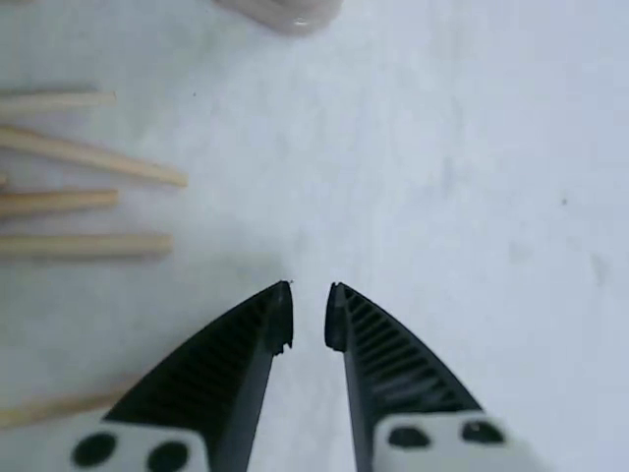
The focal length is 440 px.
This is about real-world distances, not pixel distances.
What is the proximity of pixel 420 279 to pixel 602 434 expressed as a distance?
13.3 centimetres

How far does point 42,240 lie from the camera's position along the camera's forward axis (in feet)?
0.439

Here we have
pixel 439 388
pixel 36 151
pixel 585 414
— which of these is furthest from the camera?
pixel 585 414

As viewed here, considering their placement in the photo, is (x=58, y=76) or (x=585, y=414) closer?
(x=58, y=76)

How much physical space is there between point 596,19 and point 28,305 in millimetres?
273

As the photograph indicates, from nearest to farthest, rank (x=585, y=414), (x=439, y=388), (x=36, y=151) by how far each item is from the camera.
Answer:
(x=439, y=388) < (x=36, y=151) < (x=585, y=414)

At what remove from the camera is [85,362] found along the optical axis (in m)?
0.141

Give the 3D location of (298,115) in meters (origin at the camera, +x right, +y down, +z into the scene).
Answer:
(-0.009, -0.045, 0.166)

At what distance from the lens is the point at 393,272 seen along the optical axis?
17.9 cm

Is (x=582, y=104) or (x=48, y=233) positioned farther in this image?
(x=582, y=104)

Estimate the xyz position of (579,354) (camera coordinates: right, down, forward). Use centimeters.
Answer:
(12.3, 5.7, 21.4)

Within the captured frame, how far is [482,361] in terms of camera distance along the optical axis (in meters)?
0.195

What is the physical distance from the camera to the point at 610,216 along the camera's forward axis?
0.222m

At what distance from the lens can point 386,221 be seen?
0.178 meters

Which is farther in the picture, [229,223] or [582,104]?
[582,104]

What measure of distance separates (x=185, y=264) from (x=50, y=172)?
1.93 inches

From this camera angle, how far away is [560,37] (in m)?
0.212

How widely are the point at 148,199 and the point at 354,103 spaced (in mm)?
85

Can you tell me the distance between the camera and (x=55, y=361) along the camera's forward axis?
0.453 ft

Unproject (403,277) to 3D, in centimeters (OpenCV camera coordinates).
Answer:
(3.3, 1.7, 18.1)

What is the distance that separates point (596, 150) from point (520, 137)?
0.158ft

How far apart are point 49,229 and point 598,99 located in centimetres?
24.4

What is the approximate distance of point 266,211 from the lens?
0.161 meters
